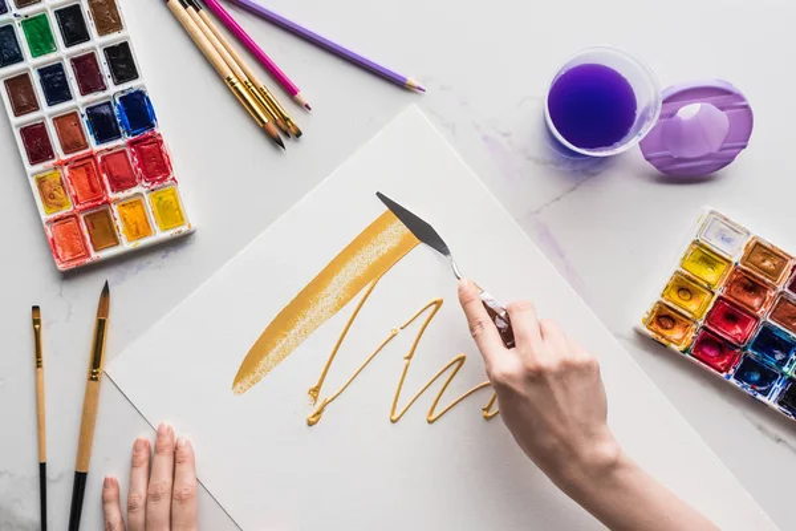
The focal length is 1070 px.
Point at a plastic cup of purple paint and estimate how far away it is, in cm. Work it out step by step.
Position in the image: (602, 102)
Endpoints: (547, 125), (657, 78)
Apparent size = √((657 - 547)² + (125 - 78)²) = 120 px
True size ≈ 7.5 cm
Depth = focal length · true size / apparent size = 1070 · 7.5 / 120 = 66.9 cm
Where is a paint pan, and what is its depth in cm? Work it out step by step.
Position in the image: (687, 295)
Endpoints: (669, 283), (707, 307)
Apparent size = √((707 - 669)² + (307 - 283)²) = 45 px
True size ≈ 2.9 cm
Depth = focal length · true size / apparent size = 1070 · 2.9 / 45 = 69.0 cm
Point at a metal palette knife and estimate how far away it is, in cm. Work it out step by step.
Position in the image: (446, 252)
Endpoints: (378, 191), (514, 345)
Apparent size = √((514 - 378)² + (345 - 191)²) = 205 px
True size ≈ 13.2 cm
Depth = focal length · true size / apparent size = 1070 · 13.2 / 205 = 68.9 cm
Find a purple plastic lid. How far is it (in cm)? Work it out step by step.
Position in the image: (699, 129)
Endpoints: (649, 162), (746, 98)
Apparent size = √((746 - 649)² + (162 - 98)²) = 116 px
True size ≈ 7.3 cm
Depth = focal length · true size / apparent size = 1070 · 7.3 / 116 = 67.3 cm
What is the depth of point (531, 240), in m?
0.690
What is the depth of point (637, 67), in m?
0.674
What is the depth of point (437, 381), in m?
0.693
